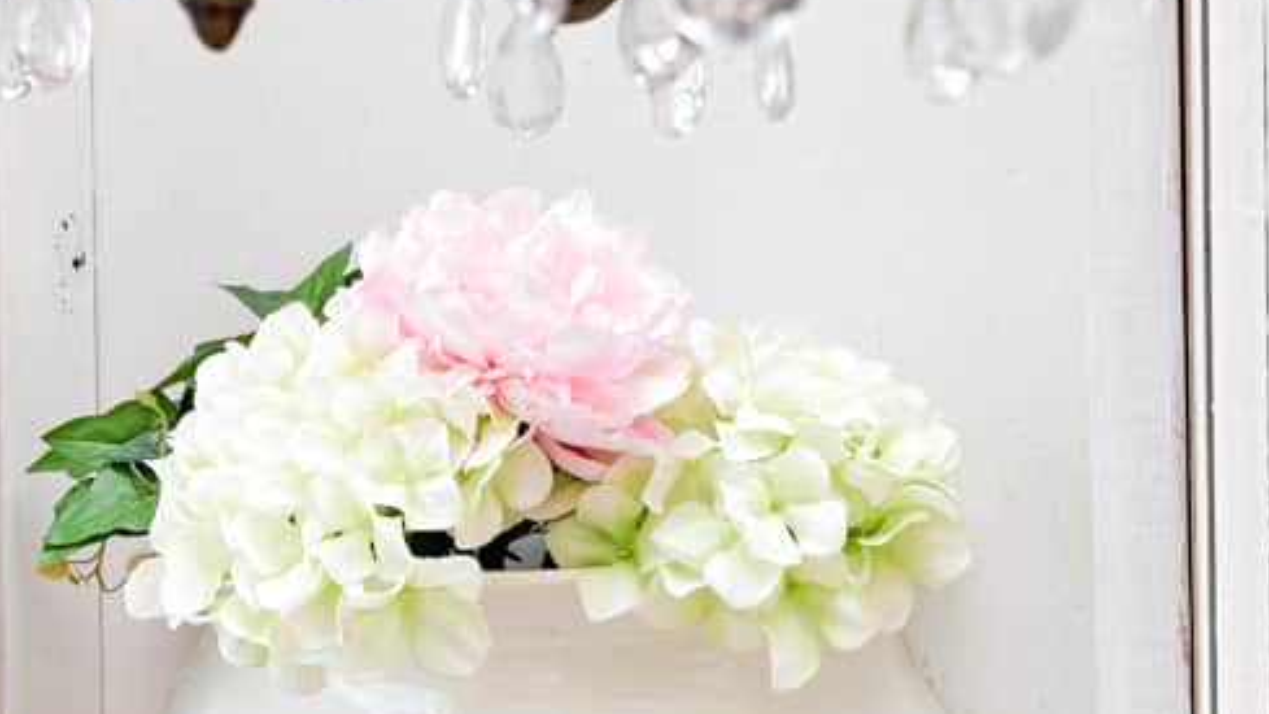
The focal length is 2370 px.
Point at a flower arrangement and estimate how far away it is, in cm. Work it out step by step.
Location: (509, 455)
Endpoints: (42, 455), (953, 471)
Apparent size = sqrt((953 - 42)^2 + (471 - 455)^2) = 911 px
Real size ≈ 31.2 cm
Distance from the camera = focal length * real size / apparent size = 2370 * 31.2 / 911 = 81.2 cm
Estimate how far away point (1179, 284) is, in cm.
73.9
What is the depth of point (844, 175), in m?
0.976
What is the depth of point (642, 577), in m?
0.822
